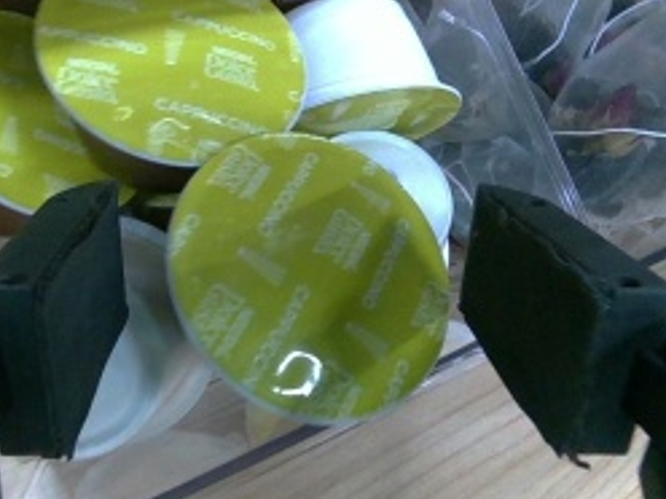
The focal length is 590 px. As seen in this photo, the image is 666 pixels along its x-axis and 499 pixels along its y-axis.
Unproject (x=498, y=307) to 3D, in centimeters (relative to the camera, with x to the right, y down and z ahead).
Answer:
(2.6, 0.9, 9.6)

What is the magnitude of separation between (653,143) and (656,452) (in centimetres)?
10.5

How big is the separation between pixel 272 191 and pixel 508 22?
0.121 meters

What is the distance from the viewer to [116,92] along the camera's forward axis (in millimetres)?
99

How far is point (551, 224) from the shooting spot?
89 millimetres

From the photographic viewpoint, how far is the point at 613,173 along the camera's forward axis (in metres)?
0.158

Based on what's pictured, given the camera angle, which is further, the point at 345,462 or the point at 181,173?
the point at 345,462

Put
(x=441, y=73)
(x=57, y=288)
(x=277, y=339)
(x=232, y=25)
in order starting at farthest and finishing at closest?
(x=441, y=73) → (x=232, y=25) → (x=277, y=339) → (x=57, y=288)

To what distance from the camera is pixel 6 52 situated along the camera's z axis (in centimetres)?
11.6

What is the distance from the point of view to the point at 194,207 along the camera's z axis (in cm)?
9.6

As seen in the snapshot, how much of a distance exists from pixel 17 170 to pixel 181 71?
0.038m

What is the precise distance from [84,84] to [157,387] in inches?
2.22

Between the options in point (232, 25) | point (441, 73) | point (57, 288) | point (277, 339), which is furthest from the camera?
point (441, 73)

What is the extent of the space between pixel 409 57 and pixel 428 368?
6.9 centimetres

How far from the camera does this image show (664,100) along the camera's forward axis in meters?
0.154

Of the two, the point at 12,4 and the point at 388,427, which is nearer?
the point at 12,4

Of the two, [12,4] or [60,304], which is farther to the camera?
[12,4]

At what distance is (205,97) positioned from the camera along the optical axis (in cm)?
10.6

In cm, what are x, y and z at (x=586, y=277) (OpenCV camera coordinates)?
(3.1, 0.3, 7.7)

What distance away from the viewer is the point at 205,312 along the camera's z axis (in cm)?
9.0

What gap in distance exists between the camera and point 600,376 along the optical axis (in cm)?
7.7

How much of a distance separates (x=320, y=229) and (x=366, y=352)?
23mm

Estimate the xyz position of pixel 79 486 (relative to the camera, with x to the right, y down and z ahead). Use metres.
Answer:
(-0.071, 0.066, 0.156)
